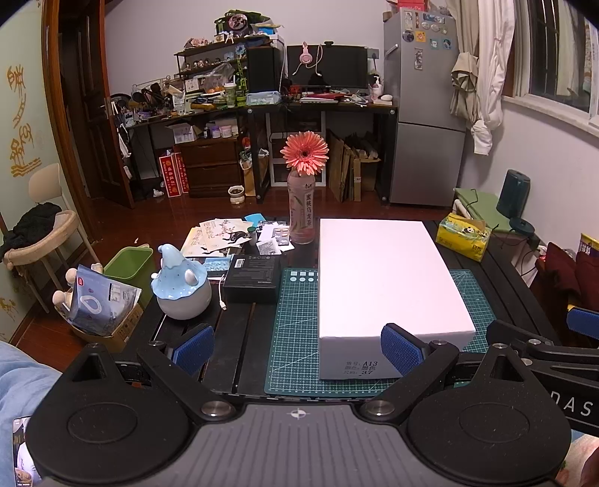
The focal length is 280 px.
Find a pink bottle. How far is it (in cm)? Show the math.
Pixel: (300, 186)
Opposite edges: (289, 206), (313, 206)
Apparent size = 313 - 289 = 24 px
Physical size ~ 5.4 cm
Distance from the camera = focal length * physical size / apparent size = 280 * 5.4 / 24 = 63.0 cm
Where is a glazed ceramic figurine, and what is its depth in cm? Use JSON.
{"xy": [182, 288], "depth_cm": 45.5}
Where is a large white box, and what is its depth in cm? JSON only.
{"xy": [381, 271], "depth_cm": 42.0}
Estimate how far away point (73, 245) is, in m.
1.509
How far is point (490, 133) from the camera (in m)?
1.217
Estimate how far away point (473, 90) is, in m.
1.136
